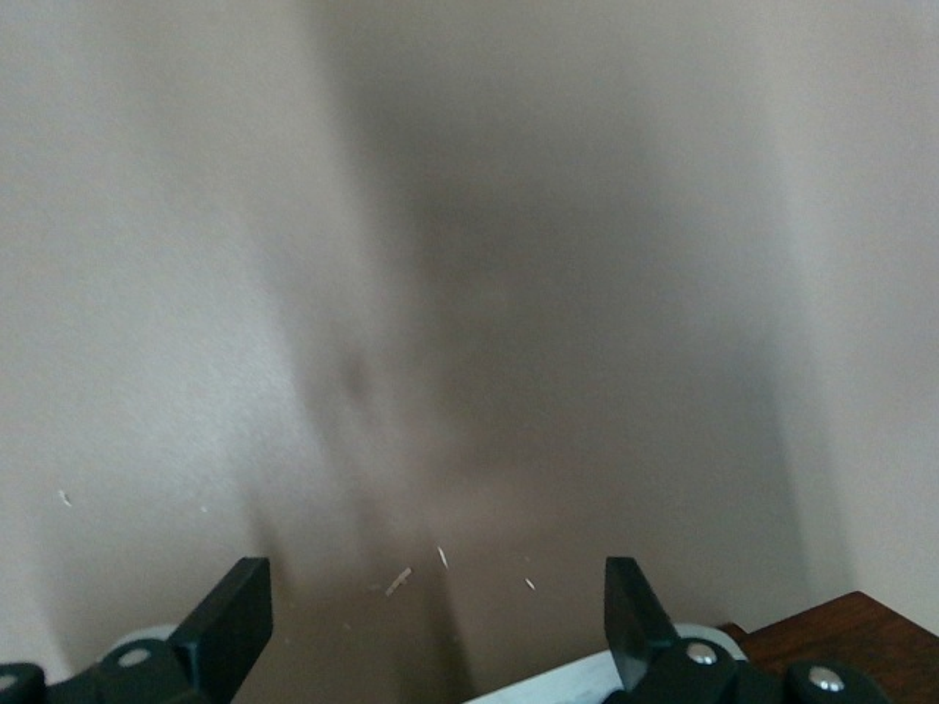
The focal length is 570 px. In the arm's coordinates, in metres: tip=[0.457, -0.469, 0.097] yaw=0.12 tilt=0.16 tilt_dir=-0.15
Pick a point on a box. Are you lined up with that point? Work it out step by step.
Box: pixel (859, 634)
Going straight down, the gripper lands at: (418, 462)
Error right in the image: about 0.171 m
Error up in the image: about -0.061 m
Image right, in the arm's axes = (cos(yaw), sin(yaw)) = (cos(0.12), sin(0.12)) = (0.993, 0.120)
Image up, in the arm's axes = (-sin(yaw), cos(yaw)) = (-0.120, 0.993)
Move = error right * image right + error up * image up = 0.171 * (0.993, 0.120) + (-0.061) * (-0.120, 0.993) = (0.177, -0.040) m
Goal = tip + move = (0.457, -0.469) + (0.177, -0.040) = (0.634, -0.509) m
Length of the move = sqrt(0.177^2 + (-0.040)^2) = 0.181 m
Lined up (within 0.02 m)? 0.181 >= 0.02, so no
